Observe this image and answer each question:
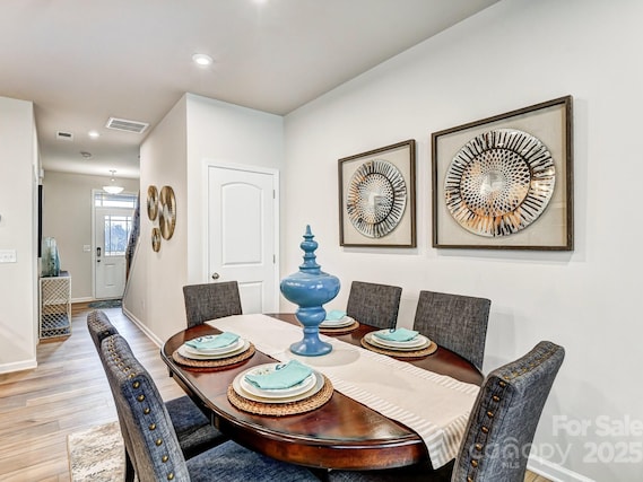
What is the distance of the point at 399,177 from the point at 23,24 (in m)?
2.66

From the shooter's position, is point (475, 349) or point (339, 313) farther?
point (339, 313)

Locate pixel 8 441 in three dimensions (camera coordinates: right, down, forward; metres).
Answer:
(-2.01, 1.29, 2.27)

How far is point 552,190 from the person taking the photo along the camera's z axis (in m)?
1.95

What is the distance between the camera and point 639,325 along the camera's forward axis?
1.72 m

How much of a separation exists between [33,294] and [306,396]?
12.2ft

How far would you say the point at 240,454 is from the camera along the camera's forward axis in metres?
1.34

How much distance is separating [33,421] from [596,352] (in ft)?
11.6

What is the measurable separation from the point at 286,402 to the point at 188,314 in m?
1.49

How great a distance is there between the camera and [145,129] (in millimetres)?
4390

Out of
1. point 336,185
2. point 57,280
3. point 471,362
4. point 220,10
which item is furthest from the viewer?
point 57,280

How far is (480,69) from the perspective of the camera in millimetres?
2285

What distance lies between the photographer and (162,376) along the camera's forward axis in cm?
331

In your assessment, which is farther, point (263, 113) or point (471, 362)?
point (263, 113)

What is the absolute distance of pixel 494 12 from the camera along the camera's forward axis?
221cm

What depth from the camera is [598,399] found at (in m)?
1.84

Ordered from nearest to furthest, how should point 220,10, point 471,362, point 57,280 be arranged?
point 471,362 → point 220,10 → point 57,280

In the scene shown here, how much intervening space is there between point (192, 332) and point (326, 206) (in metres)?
1.80

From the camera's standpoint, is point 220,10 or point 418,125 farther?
point 418,125

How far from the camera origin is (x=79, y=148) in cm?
524

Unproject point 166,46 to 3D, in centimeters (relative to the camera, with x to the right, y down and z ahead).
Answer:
(-109, -137, 253)

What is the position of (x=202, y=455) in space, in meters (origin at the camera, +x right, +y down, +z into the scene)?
(-0.44, 0.79, 1.33)

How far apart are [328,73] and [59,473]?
3.26m
